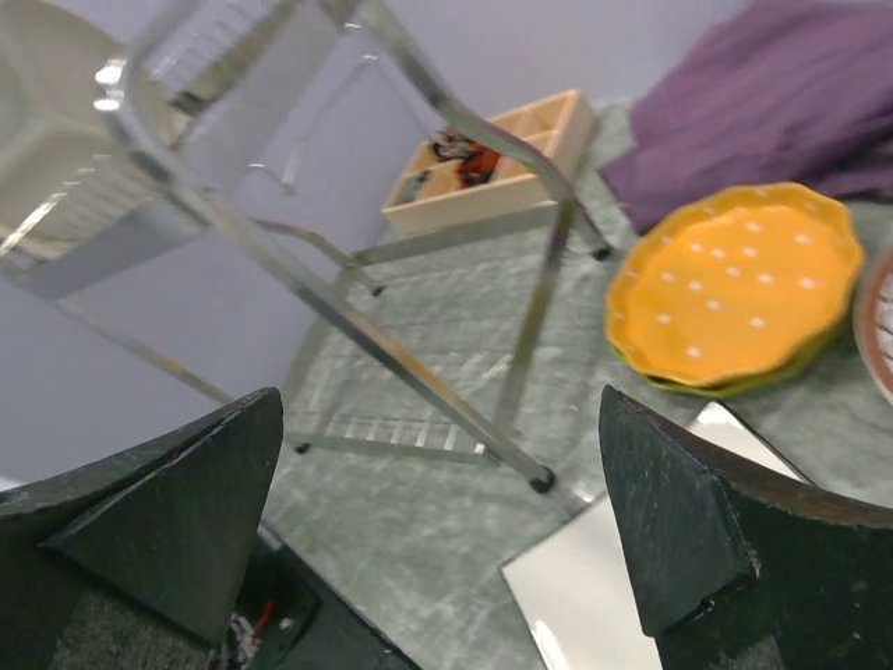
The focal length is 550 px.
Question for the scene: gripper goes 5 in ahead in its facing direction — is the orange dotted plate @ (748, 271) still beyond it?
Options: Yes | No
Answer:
Yes
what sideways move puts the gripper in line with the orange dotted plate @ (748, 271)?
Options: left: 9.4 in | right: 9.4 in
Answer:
right: 9.4 in
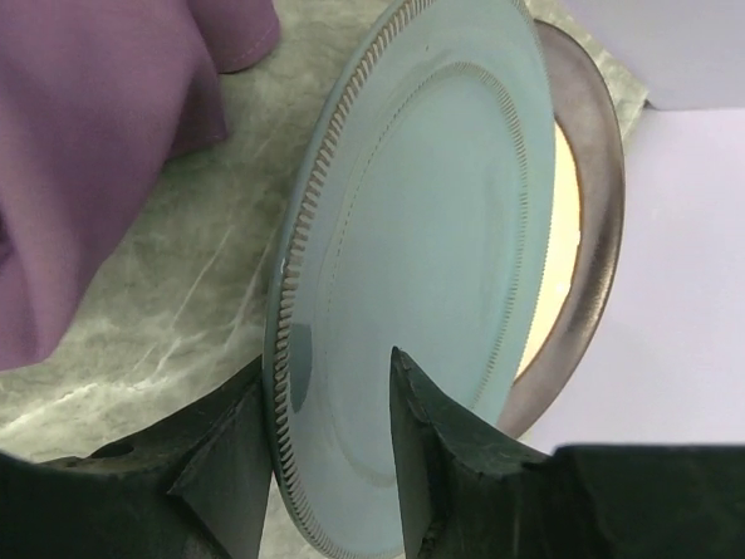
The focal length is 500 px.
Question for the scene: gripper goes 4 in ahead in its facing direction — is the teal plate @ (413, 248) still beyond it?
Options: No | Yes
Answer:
No
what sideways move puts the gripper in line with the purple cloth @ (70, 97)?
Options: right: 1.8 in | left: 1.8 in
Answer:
left: 1.8 in
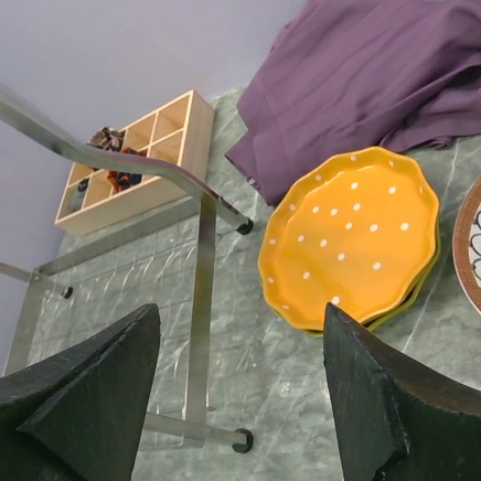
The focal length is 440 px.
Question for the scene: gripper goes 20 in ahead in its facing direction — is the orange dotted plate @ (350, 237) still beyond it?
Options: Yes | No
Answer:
No
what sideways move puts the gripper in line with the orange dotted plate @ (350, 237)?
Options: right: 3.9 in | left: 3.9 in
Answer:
right: 3.9 in
